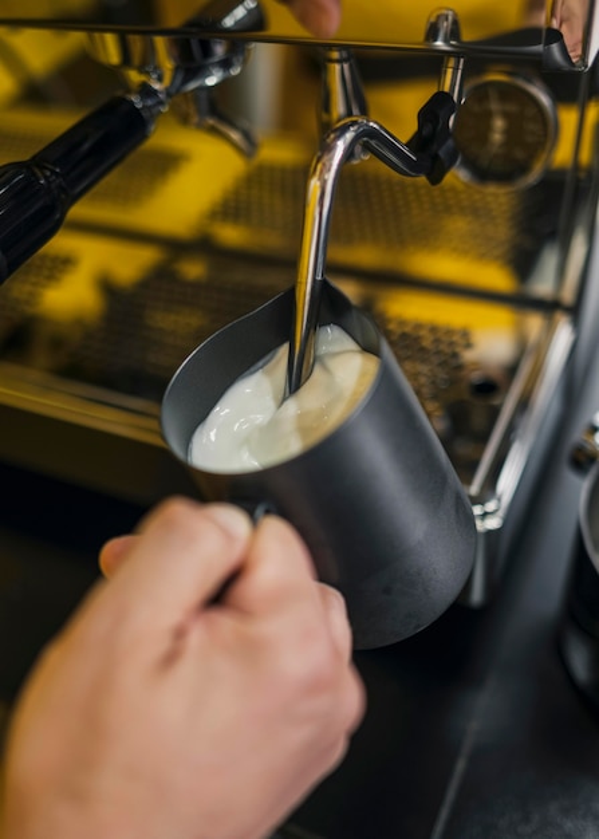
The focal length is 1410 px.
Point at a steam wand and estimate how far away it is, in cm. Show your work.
Location: (320, 199)
Edge pixels: (286, 397), (438, 91)
Span in the image = sqrt((438 - 286)^2 + (397 - 91)^2) = 342 px
Real span ≈ 13.1 cm
Depth = focal length * real span / span in the image = 1410 * 13.1 / 342 = 54.0 cm
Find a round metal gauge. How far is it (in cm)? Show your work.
Location: (505, 130)
Edge pixels: (493, 185), (516, 77)
Span in the image = sqrt((516 - 493)^2 + (185 - 77)^2) = 110 px
Real span ≈ 6.0 cm
Depth = focal length * real span / span in the image = 1410 * 6.0 / 110 = 76.9 cm
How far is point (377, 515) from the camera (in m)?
0.508
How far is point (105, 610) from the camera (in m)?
0.477
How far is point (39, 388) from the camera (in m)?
0.817
